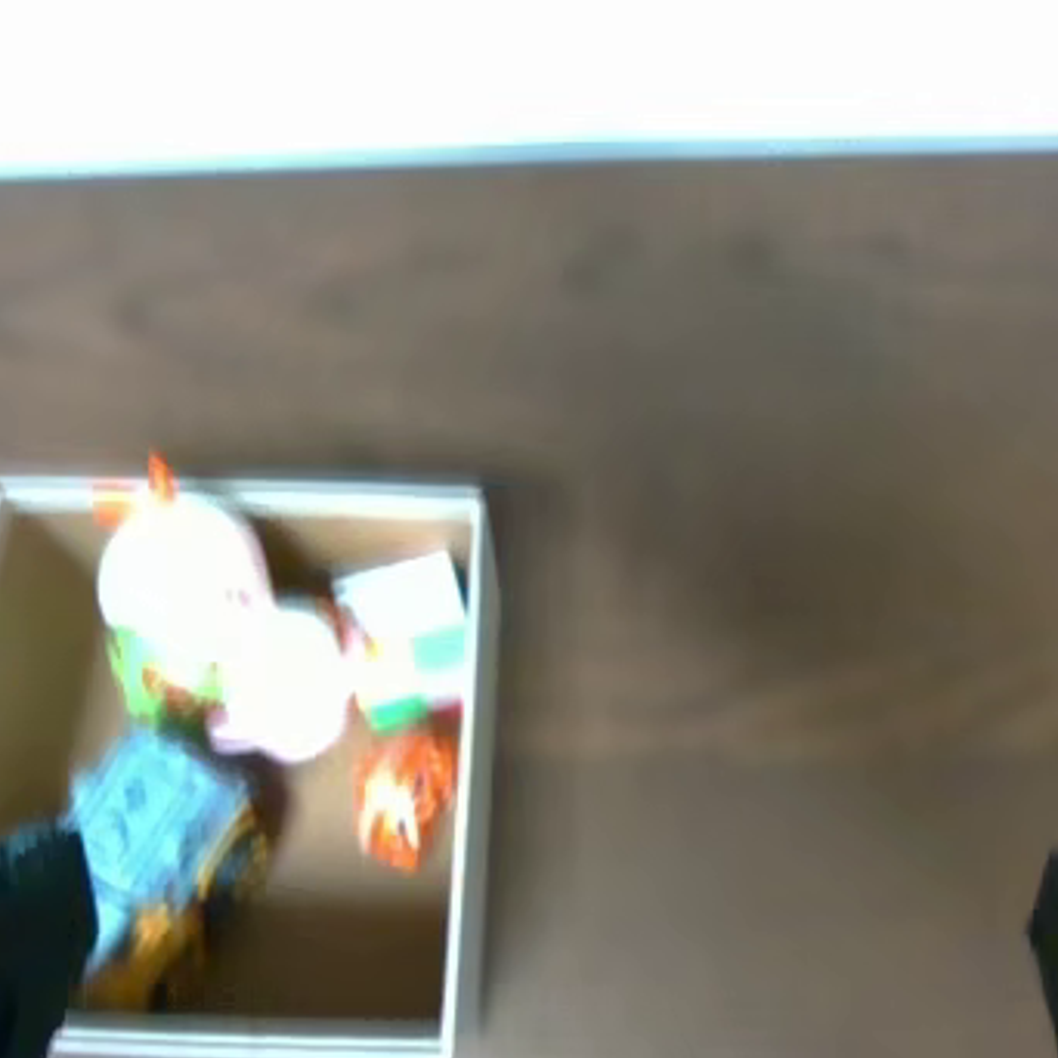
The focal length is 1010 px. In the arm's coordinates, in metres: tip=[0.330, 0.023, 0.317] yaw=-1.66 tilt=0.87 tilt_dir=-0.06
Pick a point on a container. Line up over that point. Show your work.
Container: pixel (348, 957)
Where the gripper would land: (585, 998)
Offset right in the picture ≈ -0.094 m
Offset up in the picture ≈ 0.014 m
Picture right, in the arm's axes = (cos(yaw), sin(yaw)) = (cos(-1.66), sin(-1.66)) = (-0.089, -0.996)
Picture up, in the arm's axes = (-sin(yaw), cos(yaw)) = (0.996, -0.089)
Move = offset right × picture right + offset up × picture up = -0.094 × (-0.089, -0.996) + 0.014 × (0.996, -0.089) = (0.022, 0.092) m
Goal = tip + move = (0.330, 0.023) + (0.022, 0.092) = (0.352, 0.115) m
Length of the move = √(0.022² + 0.092²) = 0.095 m
Lined up already (within 0.02 m)? 0.095 ≥ 0.02, so no
